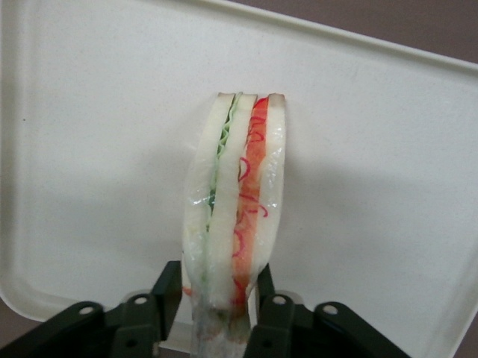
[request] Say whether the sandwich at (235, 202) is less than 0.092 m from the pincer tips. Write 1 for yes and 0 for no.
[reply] 1
